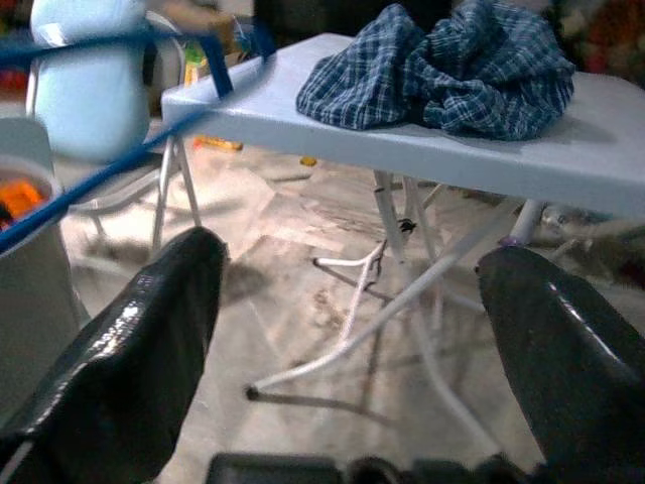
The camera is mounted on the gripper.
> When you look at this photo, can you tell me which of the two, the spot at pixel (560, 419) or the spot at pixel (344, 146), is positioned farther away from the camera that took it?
the spot at pixel (344, 146)
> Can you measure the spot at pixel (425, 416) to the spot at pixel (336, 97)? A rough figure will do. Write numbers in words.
eighty-one centimetres
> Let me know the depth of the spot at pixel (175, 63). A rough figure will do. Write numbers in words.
one hundred centimetres
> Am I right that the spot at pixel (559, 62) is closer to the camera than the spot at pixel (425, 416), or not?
yes
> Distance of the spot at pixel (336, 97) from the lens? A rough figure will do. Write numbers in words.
forty-eight centimetres
